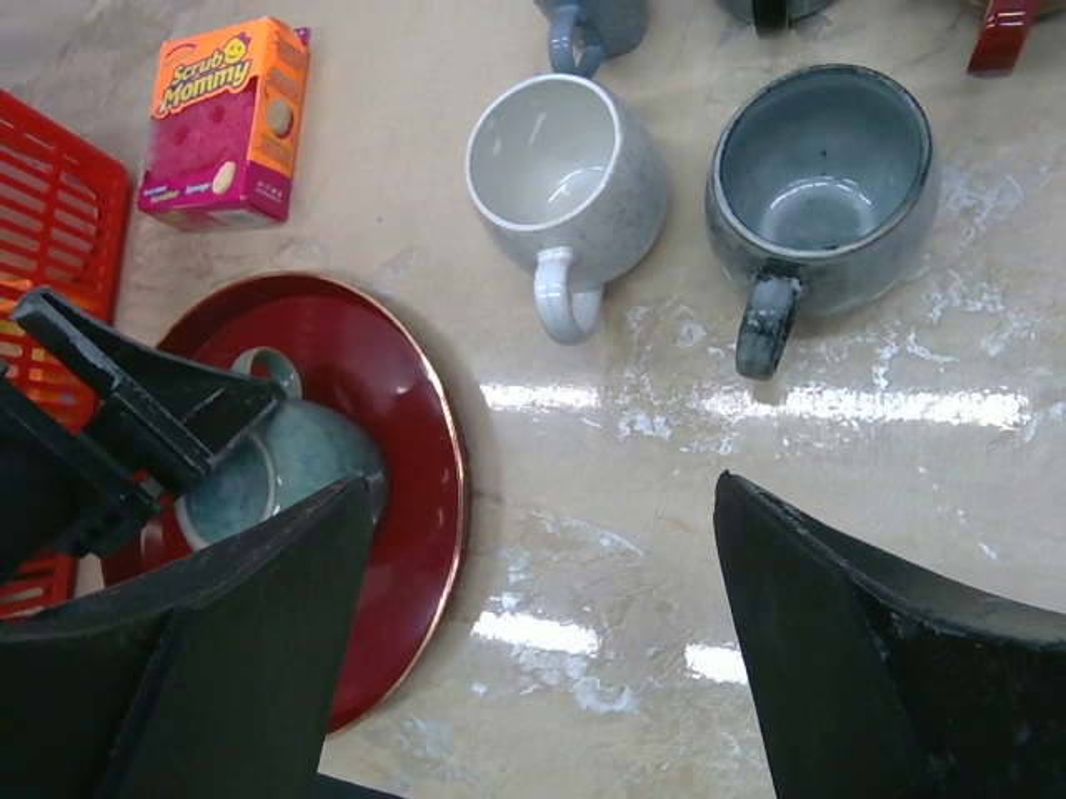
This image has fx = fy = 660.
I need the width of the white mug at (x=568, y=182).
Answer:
approx. 8.7 cm
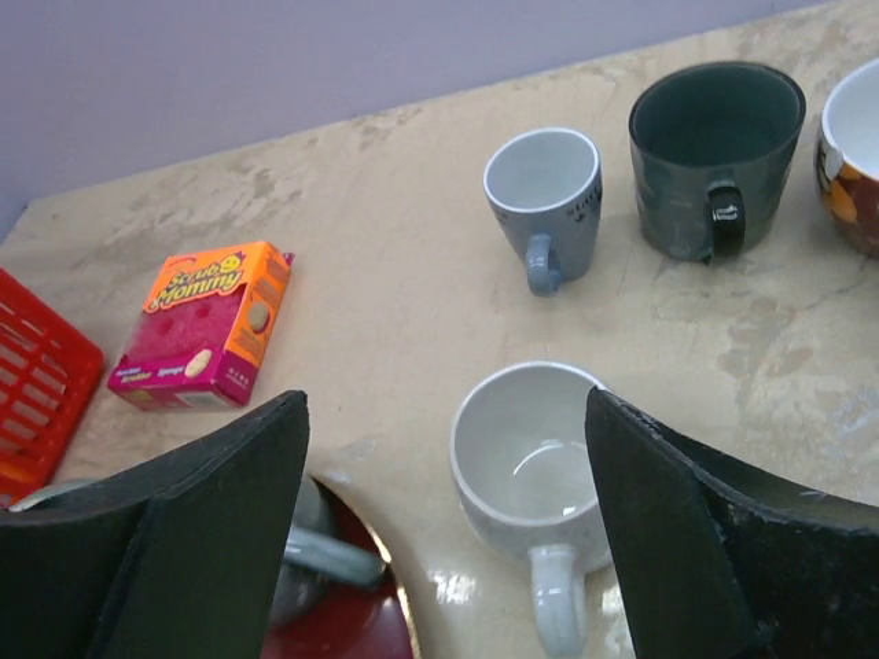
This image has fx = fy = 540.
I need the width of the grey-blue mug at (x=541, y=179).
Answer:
approx. 6.2 cm
